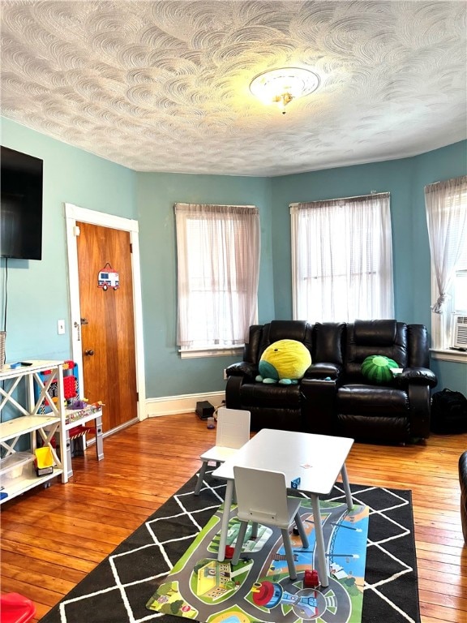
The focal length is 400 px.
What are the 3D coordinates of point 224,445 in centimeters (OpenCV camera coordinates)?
(-6, 94, 278)

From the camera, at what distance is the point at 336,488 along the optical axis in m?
2.80

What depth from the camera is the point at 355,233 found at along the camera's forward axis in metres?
4.58

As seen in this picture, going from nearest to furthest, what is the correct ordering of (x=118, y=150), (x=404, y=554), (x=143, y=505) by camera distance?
(x=404, y=554)
(x=143, y=505)
(x=118, y=150)

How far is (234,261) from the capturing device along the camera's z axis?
481cm

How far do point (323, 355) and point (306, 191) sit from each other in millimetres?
2065

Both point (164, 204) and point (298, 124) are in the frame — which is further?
point (164, 204)

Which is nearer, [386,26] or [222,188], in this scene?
[386,26]

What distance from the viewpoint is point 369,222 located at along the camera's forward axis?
14.9 ft

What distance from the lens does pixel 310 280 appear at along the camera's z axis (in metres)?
4.85

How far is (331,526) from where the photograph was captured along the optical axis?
2326mm

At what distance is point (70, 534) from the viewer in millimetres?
2361

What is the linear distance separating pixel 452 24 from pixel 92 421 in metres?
4.07

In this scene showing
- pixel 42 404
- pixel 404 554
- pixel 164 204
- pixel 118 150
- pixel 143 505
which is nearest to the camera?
pixel 404 554

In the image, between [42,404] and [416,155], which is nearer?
[42,404]

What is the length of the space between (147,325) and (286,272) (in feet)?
6.05

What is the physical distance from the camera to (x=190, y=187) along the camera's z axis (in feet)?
15.6

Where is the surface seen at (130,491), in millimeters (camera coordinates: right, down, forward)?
(-749, 1308, 2867)

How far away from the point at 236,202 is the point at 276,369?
2177mm

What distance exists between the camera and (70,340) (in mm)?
3609

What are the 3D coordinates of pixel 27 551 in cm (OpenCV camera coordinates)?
(-116, 134, 222)

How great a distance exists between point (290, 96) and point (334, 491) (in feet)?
9.13

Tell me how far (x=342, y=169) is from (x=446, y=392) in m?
2.73
